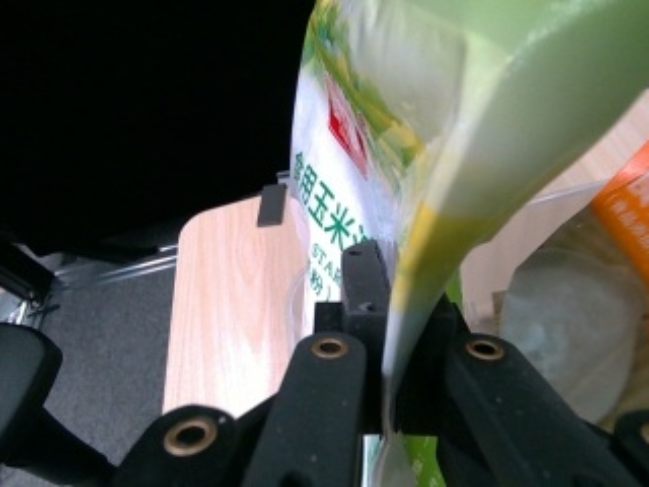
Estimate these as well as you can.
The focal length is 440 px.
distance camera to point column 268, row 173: 96.9 centimeters.
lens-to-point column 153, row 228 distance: 123.3 centimeters.
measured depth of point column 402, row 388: 7.9 centimeters.
